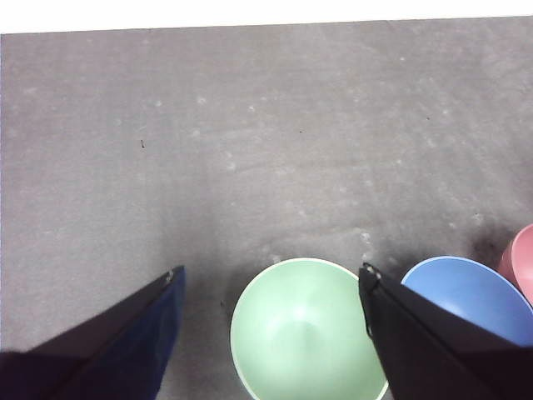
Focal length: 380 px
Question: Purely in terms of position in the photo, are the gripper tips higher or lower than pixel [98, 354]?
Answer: higher

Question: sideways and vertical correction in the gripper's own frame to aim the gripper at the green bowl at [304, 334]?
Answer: right by 3.4 cm, down by 20.6 cm

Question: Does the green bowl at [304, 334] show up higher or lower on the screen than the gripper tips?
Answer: lower

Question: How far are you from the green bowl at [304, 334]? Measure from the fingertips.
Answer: roughly 30.1 cm

